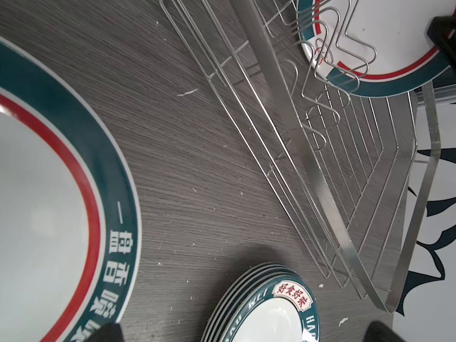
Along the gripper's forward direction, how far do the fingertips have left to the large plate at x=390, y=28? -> Looks like 27.3 cm.
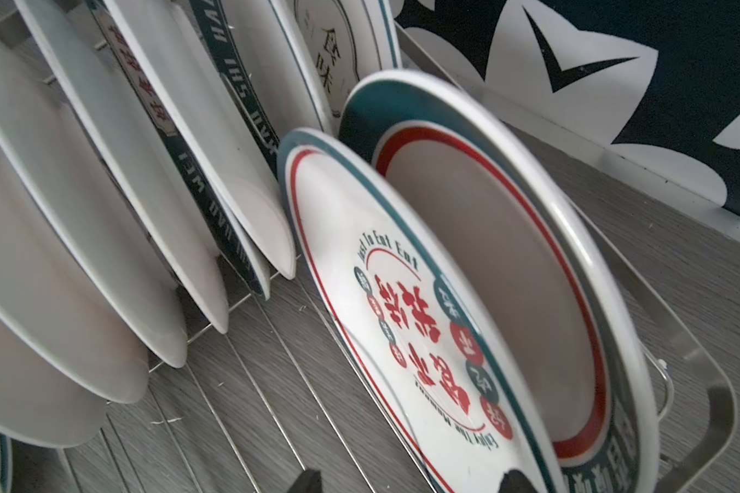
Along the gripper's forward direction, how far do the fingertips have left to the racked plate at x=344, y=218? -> Looks like 11.1 cm.
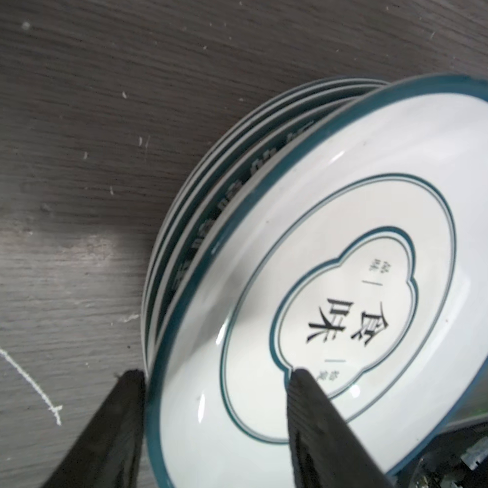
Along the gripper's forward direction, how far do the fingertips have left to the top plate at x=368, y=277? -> Looks like 4.6 cm.
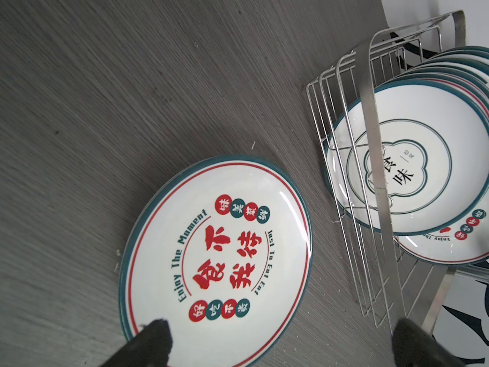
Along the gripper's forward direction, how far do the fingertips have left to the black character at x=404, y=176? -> Looks like 21.1 cm.
